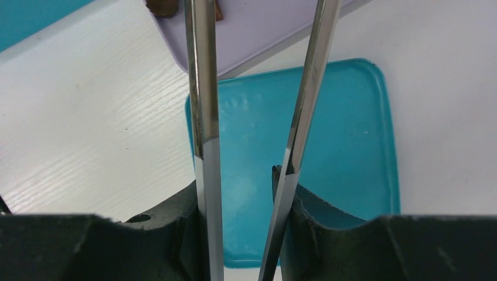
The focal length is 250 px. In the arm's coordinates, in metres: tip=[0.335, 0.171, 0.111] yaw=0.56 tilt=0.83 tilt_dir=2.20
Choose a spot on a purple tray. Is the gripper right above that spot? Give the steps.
Purple tray: at (261, 23)
Where the gripper would land: (253, 152)
Gap right in the picture ≈ 0.008 m
Gap up in the picture ≈ 0.124 m
Picture right, in the arm's axes = (cos(yaw), sin(yaw)) = (cos(0.56), sin(0.56)) = (0.847, 0.531)
Picture up, in the arm's axes = (-sin(yaw), cos(yaw)) = (-0.531, 0.847)
Move = gap right × picture right + gap up × picture up = 0.008 × (0.847, 0.531) + 0.124 × (-0.531, 0.847) = (-0.059, 0.109) m
New position = tip + move = (0.335, 0.171) + (-0.059, 0.109) = (0.276, 0.280) m
Length of the move = √((-0.059)² + 0.109²) = 0.124 m
Lined up (within 0.02 m)? 0.124 ≥ 0.02, so no
